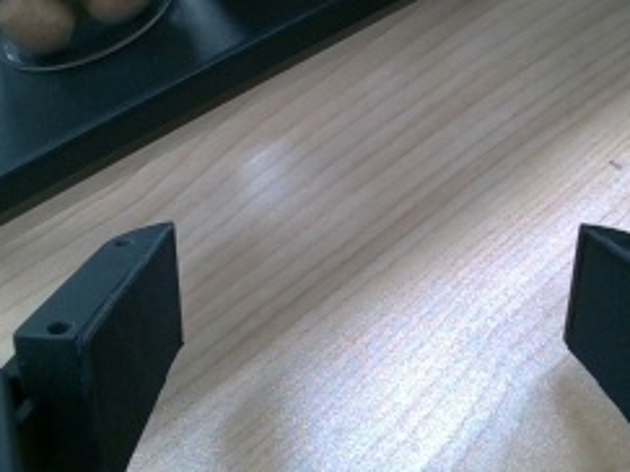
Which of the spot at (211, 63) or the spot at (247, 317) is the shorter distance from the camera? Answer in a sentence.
It looks like the spot at (247, 317) is nearer.
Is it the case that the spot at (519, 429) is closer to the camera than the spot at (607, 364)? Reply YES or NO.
NO
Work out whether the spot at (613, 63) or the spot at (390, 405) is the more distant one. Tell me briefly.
The spot at (613, 63).
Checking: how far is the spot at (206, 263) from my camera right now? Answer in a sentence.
I'd say 207 mm.
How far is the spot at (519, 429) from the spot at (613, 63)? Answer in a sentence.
I get 161 mm.
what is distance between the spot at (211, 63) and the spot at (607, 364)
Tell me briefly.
Best guess: 210 mm.
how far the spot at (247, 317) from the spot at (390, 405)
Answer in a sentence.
I get 56 mm.
